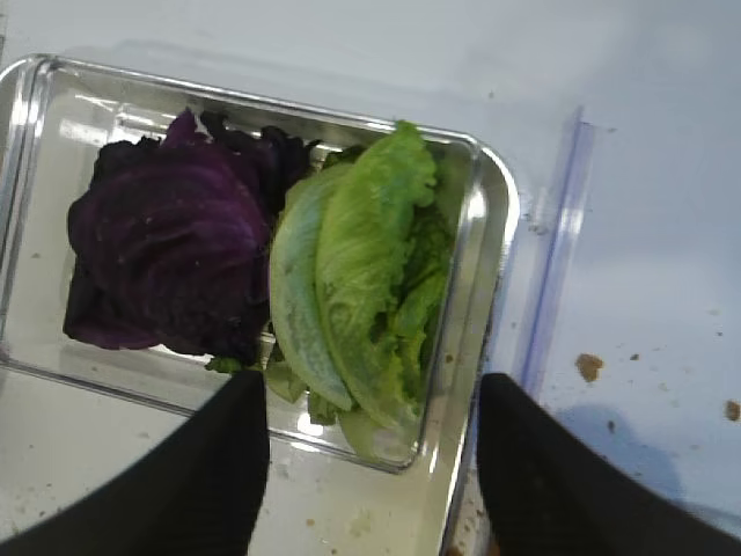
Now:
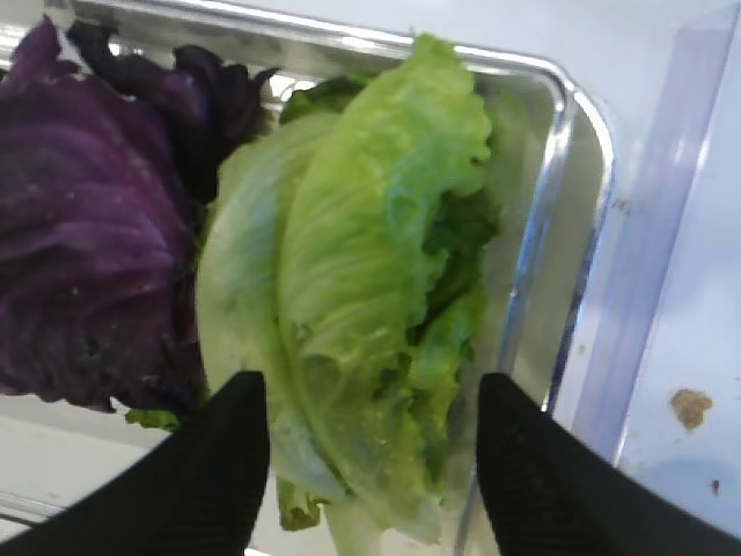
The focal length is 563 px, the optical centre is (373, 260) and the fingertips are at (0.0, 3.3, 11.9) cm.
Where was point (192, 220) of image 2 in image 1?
[269, 222]
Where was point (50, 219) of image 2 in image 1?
[188, 218]
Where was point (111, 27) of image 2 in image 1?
[224, 114]
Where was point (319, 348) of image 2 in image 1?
[339, 298]
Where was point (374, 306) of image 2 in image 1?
[372, 268]
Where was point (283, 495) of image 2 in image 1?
[312, 404]
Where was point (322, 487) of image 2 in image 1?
[337, 395]
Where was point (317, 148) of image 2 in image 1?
[342, 181]
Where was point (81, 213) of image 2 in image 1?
[206, 216]
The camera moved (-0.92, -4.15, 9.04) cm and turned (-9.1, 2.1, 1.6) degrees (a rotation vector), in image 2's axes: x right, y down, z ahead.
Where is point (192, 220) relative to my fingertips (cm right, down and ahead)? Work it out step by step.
In image 1: (269, 222)
Lens distortion: small
Without the rotation = (269, 222) rotated by (9.1, -2.1, -1.6) degrees = (242, 133)
Shift in y = 133 − 220 = -87 px
Pixels from centre = 133 − 260 = -127 px
Depth = (focal length × move down − pixels from centre × move ahead) / shift = (563 × (-4.15) − (-127) × 9.04) / (-87) = (-2336.45 − (-1148.08)) / (-87) = -1188.37 / (-87) = 13.7 cm
Right of the camera = (x − centre x) × depth / focal length = (192 − 373) × 13.7 / 563 = -4.4 cm
Down from the camera = (y − centre y) × depth / focal length = (220 − 260) × 13.7 / 563 = -1.0 cm
From the fingertips = (right, down, depth) − fingertips = (-4.4, -1.0, 13.7) − (0.0, 3.3, 11.9) = (-4.4, -4.3, 1.8) cm
Between the fingers? no
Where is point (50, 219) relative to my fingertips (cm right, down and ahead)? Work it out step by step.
In image 1: (188, 218)
Lens distortion: small
Without the rotation = (188, 218) rotated by (9.1, -2.1, -1.6) degrees = (158, 131)
Shift in x = 158 − 50 = 108 px
Pixels from centre = 158 − 373 = -215 px
Depth = (focal length × move right − pixels from centre × move ahead) / shift = (563 × (-0.92) − (-215) × 9.04) / 108 = (-517.96 − (-1943.6)) / 108 = 1425.64 / 108 = 13.2 cm
Right of the camera = (x − centre x) × depth / focal length = (50 − 373) × 13.2 / 563 = -7.6 cm
Down from the camera = (y − centre y) × depth / focal length = (219 − 260) × 13.2 / 563 = -1.0 cm
From the fingertips = (right, down, depth) − fingertips = (-7.6, -1.0, 13.2) − (0.0, 3.3, 11.9) = (-7.6, -4.3, 1.3) cm
Between the fingers? no
